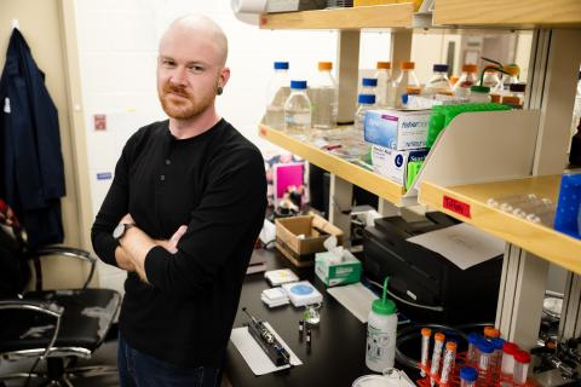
The longest measurement of the bottle with orange cap at (323, 97) is around 0.22 metres.
Of the orange-capped tube at (425, 347) and the cardboard box at (304, 237), the one farther from the camera is the cardboard box.
A grasp on the plastic reagent bottle at (381, 333) requires a jaw opening of about 0.07 metres.
The camera is separated from the bottle with orange cap at (323, 97) by 2.63 metres.
The depth of the plastic reagent bottle at (381, 333) is 1.99 metres.
Measured point to point, the orange-capped tube at (425, 347) and the printer at (429, 273) are 0.35 metres apart.
